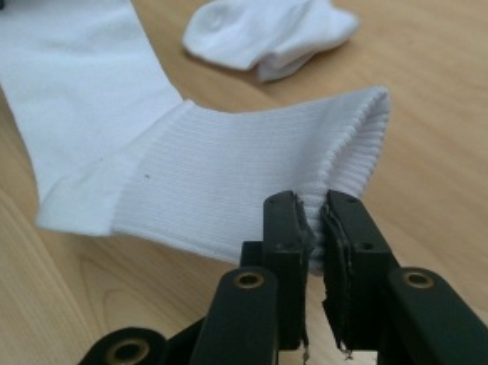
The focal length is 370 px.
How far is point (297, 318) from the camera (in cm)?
7.5
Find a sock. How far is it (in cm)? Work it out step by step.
Location: (245, 34)
Edges: (183, 40), (344, 40)
Span in the image = 344 - 183 = 161 px
Real span ≈ 12.9 cm
Depth = focal length * real span / span in the image = 370 * 12.9 / 161 = 29.6 cm
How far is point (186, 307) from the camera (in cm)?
19.2
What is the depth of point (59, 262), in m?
0.210
